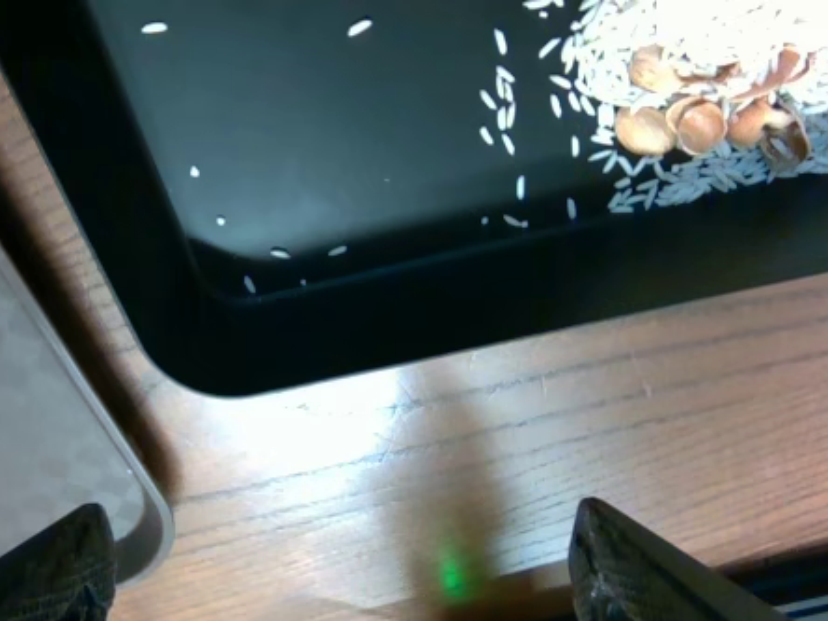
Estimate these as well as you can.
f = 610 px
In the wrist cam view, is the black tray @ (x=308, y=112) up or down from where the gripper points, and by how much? That's 5.7 cm up, gripper frame.
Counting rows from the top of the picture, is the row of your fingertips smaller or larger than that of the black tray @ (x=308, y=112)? The row number is larger for the fingertips.
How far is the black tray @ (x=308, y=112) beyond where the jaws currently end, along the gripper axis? Roughly 11.2 cm.
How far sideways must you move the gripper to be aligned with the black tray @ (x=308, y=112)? For the black tray @ (x=308, y=112): 0.7 cm left.
